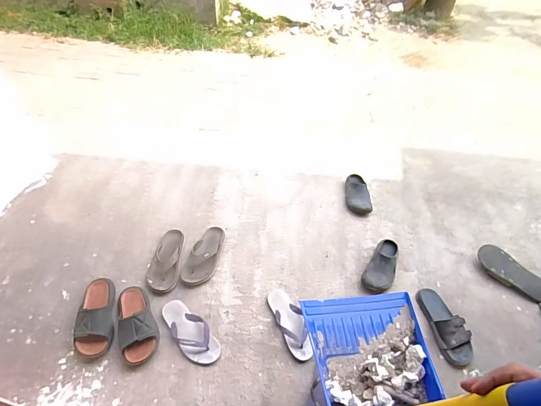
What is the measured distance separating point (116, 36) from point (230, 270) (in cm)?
201.1

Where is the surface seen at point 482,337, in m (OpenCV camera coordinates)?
(0.698, 0.442, 1.112)

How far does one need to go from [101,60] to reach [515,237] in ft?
8.259

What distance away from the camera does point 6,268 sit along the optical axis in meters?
1.172

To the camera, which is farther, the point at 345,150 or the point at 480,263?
the point at 345,150

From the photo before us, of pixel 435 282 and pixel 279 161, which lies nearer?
pixel 435 282

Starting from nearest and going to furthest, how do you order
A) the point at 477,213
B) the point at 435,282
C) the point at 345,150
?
the point at 435,282 < the point at 477,213 < the point at 345,150

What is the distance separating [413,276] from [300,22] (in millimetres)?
2159

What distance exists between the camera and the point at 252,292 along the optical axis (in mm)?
1176

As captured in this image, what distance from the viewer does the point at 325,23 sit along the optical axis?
2620 mm

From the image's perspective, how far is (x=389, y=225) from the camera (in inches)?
56.70

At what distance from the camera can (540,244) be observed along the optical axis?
1.421 metres

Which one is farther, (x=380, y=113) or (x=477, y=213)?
(x=380, y=113)

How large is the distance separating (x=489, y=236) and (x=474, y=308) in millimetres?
384

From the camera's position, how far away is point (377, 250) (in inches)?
52.18

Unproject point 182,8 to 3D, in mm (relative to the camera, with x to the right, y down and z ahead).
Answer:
(-609, -1349, 2359)

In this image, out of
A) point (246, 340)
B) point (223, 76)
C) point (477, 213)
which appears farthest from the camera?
point (223, 76)

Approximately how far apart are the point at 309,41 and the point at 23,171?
2.027m

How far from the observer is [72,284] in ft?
3.802

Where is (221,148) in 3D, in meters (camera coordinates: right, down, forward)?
(-0.270, -0.302, 1.893)

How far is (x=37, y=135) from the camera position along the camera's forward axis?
4.831ft

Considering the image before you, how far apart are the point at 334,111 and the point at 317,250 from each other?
1088 millimetres

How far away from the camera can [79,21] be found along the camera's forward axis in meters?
2.372
